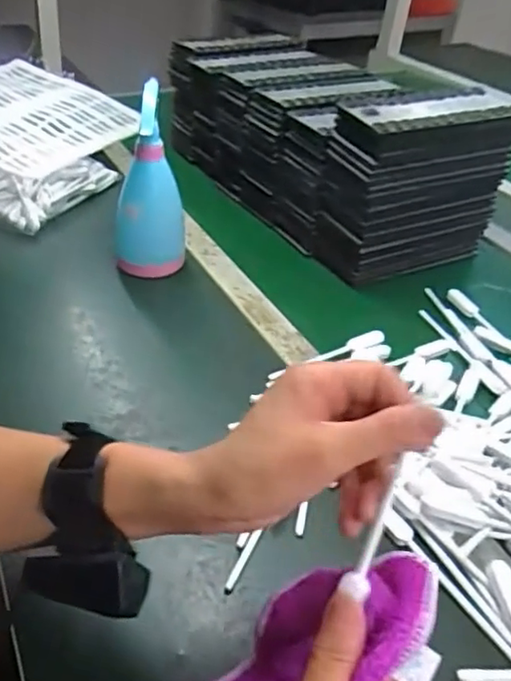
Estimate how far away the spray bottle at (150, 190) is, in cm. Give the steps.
Edge pixels: (151, 77), (151, 278)
Actual span ≈ 22.8 cm
Apparent span = 278 - 77 = 201 px
Focal length ≈ 610 px
Depth = focal length × actual span / apparent span = 610 × 22.8 / 201 = 69.2 cm
